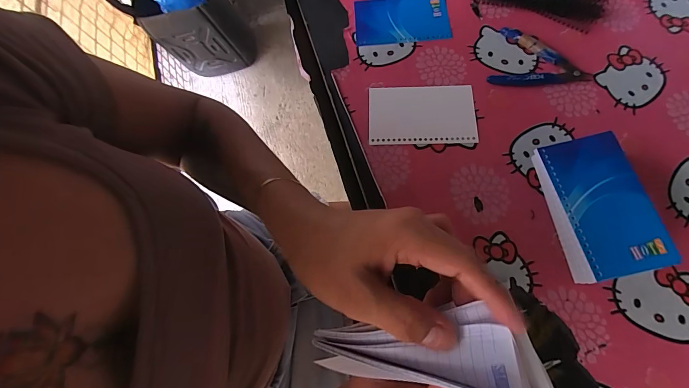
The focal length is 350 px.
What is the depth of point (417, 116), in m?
0.428
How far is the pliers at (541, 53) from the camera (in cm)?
44.5
